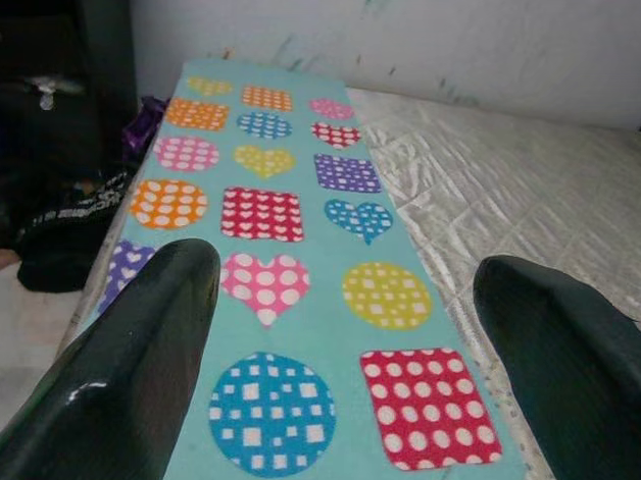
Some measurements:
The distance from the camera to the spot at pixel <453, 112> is 131 cm.
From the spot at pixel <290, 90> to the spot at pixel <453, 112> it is 54 cm.
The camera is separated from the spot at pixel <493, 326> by 9 cm.
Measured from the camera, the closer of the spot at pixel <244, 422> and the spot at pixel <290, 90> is the spot at pixel <244, 422>.
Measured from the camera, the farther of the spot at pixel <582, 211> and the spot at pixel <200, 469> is the spot at pixel <582, 211>.
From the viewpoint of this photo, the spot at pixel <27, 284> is 95 cm away.
